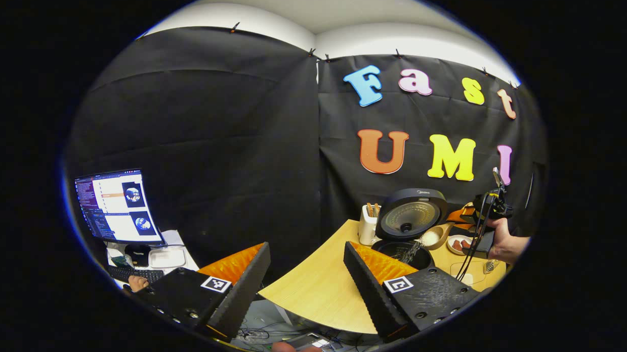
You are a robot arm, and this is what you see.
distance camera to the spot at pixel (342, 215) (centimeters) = 109.3
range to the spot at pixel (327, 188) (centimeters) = 110.9
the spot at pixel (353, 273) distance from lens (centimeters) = 11.0
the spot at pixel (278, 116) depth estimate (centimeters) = 79.4
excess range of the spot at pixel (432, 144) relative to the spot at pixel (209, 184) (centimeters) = 16.5
